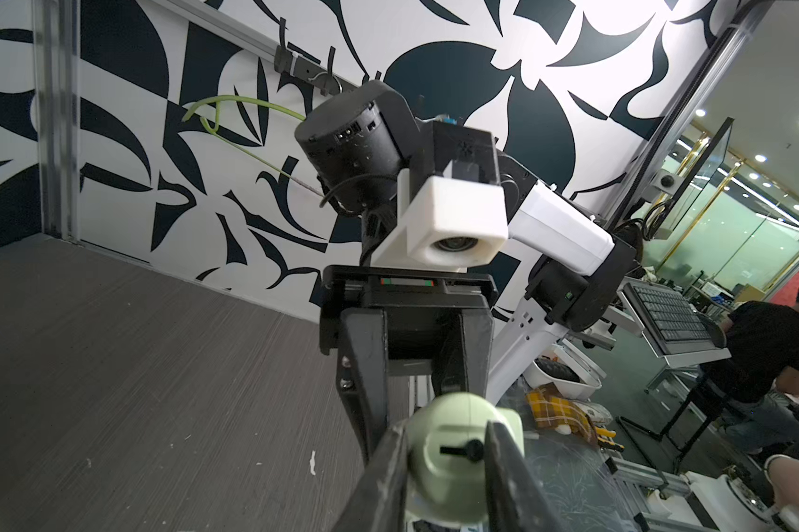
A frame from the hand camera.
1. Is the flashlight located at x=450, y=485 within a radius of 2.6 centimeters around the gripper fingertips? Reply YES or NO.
YES.
